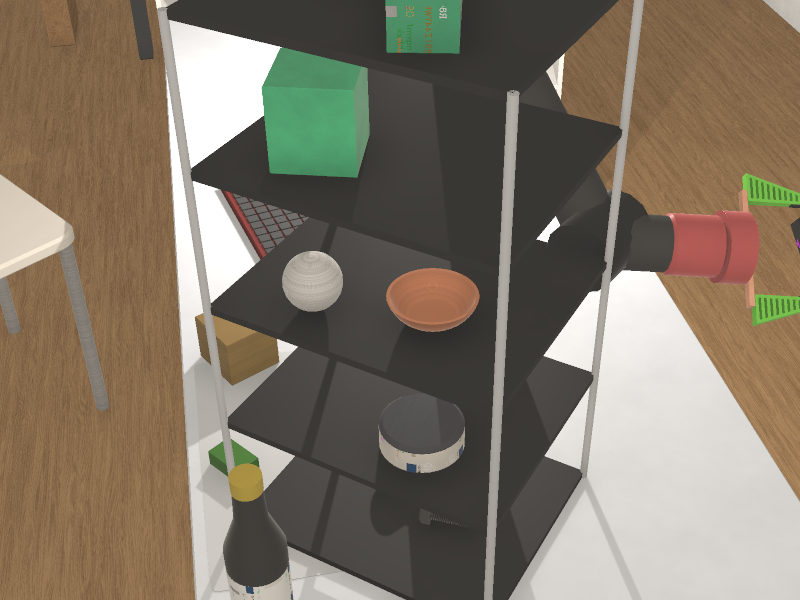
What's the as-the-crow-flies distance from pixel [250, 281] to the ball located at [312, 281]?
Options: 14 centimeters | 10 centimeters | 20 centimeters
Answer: 10 centimeters
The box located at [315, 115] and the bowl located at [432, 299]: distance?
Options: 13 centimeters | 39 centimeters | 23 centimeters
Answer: 23 centimeters
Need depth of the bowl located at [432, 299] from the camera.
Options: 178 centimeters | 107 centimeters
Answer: 107 centimeters
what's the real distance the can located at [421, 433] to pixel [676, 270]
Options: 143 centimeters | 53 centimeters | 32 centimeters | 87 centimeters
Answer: 32 centimeters
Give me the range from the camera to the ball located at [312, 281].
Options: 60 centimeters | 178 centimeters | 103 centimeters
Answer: 103 centimeters
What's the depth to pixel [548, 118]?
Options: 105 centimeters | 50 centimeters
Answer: 105 centimeters
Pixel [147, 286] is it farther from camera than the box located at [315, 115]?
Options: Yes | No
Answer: Yes
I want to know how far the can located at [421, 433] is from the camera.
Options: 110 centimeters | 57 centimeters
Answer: 110 centimeters
